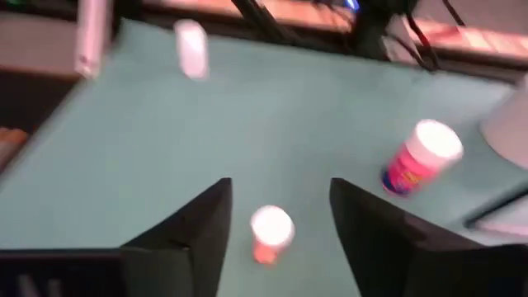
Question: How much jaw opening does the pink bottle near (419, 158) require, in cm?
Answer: For the pink bottle near (419, 158), the width is 4.0 centimetres.

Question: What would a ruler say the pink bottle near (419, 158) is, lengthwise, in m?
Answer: The length of the pink bottle near (419, 158) is about 0.079 metres.

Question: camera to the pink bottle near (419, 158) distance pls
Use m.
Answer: Along the camera's viewing axis, the pink bottle near (419, 158) is 0.225 metres out.

